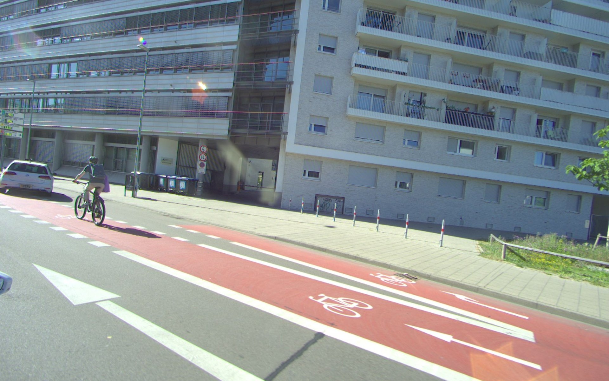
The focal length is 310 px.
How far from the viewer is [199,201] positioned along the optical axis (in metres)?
20.6

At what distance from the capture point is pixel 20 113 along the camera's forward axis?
32774 millimetres

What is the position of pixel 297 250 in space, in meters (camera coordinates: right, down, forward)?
(-0.22, 1.42, 9.00)

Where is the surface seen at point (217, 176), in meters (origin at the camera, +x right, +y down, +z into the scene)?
(-8.61, -2.14, 30.56)

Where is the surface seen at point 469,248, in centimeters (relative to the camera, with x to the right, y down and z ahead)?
(632, 184, 1211)

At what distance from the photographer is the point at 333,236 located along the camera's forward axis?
11.6 meters

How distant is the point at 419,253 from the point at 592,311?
14.2 ft

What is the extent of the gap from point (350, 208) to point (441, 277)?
1605 centimetres

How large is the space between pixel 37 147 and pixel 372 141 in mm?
34844

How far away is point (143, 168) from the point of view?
26.2 metres

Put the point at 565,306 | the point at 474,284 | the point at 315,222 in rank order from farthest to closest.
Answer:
1. the point at 315,222
2. the point at 474,284
3. the point at 565,306

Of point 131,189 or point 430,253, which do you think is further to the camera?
point 131,189

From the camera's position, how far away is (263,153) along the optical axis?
29.7 m

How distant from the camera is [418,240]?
1280 centimetres

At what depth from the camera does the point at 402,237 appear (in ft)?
41.9

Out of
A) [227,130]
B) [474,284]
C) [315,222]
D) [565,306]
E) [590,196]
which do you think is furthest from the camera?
[590,196]

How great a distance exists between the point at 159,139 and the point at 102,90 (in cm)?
691

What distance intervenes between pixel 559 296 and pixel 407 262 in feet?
10.4

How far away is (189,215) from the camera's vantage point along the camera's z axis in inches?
550

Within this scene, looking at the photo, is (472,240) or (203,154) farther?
(203,154)

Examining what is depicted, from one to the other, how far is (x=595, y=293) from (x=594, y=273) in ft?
10.7

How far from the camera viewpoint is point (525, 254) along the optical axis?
34.1 ft

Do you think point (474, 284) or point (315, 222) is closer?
point (474, 284)
